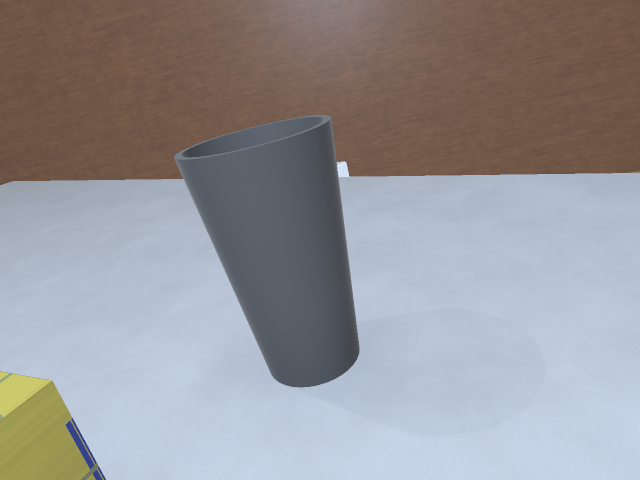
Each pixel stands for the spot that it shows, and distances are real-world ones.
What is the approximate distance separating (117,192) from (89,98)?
2.53 metres

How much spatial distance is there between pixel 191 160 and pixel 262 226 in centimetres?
3.5

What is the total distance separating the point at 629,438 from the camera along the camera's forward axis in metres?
0.15

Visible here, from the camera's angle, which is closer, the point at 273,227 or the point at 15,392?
the point at 15,392

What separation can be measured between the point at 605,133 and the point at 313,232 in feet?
10.35

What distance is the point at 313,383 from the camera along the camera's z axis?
208 millimetres

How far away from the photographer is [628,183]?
0.34m

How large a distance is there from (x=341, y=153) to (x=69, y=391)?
9.058 feet

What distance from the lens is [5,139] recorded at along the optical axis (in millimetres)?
3064

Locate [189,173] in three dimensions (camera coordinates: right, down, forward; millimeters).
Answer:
(-49, -25, 172)

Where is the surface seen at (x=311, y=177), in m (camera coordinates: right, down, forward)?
(-0.003, -0.023, 0.173)

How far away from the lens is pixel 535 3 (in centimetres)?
252.1

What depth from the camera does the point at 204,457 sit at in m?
0.18

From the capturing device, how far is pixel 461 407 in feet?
0.58

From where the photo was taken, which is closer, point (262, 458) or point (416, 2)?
point (262, 458)

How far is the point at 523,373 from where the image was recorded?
187mm

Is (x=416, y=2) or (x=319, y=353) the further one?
(x=416, y=2)
